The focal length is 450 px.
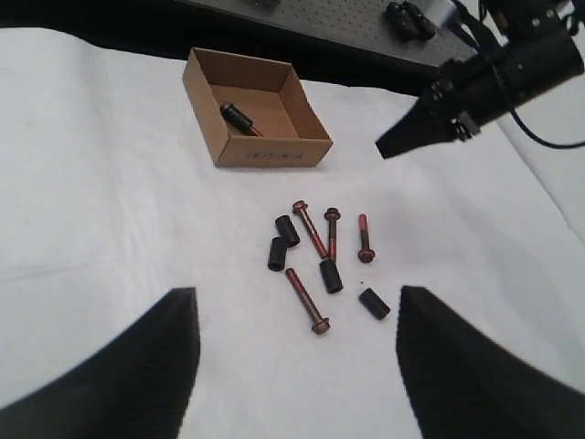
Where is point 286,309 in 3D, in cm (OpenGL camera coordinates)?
(-0.7, -11.1, -45.5)

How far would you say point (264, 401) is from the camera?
390 mm

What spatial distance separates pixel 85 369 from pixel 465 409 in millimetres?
66

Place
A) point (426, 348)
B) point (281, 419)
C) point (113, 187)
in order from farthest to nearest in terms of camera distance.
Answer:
point (113, 187), point (281, 419), point (426, 348)

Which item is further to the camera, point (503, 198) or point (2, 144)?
point (503, 198)

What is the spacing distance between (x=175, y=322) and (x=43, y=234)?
0.346 metres

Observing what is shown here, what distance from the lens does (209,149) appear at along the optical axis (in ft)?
1.752

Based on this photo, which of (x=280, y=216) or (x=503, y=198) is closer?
(x=280, y=216)

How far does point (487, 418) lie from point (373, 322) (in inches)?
17.31

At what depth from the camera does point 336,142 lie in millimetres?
666

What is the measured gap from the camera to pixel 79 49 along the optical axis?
52.9cm

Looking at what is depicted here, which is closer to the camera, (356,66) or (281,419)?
(281,419)

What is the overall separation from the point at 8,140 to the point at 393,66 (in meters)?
0.630

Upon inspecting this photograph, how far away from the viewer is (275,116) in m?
0.632

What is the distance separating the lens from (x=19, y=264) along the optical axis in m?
0.366

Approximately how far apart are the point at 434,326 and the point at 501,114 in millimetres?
362

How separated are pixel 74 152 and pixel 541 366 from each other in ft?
1.972

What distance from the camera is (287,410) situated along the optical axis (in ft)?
1.296

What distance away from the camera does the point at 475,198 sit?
2.433 ft

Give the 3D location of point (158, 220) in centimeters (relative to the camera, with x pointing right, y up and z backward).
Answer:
(-13.4, -2.1, -44.9)

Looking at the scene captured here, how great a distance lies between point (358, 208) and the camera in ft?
1.964

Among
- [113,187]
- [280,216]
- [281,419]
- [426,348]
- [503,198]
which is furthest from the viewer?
[503,198]

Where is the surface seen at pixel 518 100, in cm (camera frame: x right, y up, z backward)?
(19.3, 8.5, -39.1)
